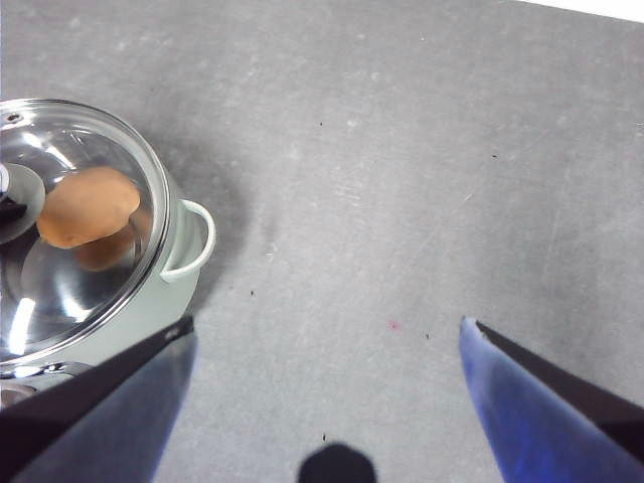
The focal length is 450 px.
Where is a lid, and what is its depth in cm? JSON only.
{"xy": [84, 183], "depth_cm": 41.1}
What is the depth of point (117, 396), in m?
0.086
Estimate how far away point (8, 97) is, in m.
0.562
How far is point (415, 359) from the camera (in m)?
0.473
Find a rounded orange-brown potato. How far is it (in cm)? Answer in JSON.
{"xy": [93, 201], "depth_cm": 40.9}
